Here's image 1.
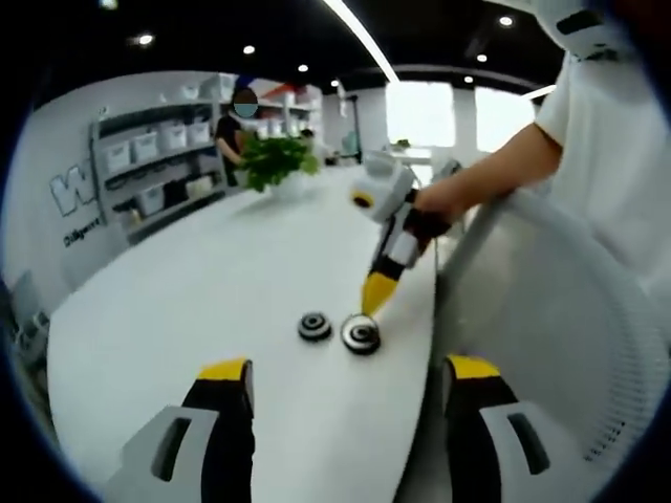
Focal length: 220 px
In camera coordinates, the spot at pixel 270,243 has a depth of 547 millimetres.
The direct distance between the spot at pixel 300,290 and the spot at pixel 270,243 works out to 232 millimetres.
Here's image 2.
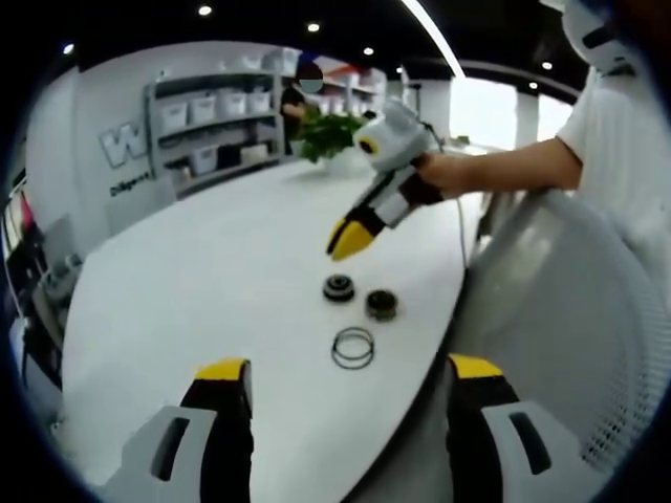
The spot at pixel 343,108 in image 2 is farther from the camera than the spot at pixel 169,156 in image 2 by 1433 millimetres.
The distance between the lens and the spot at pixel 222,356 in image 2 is 214 millimetres.
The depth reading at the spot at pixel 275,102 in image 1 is 2856 millimetres.
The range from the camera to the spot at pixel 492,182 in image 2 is 243 millimetres.
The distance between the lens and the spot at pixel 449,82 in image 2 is 3413 millimetres.
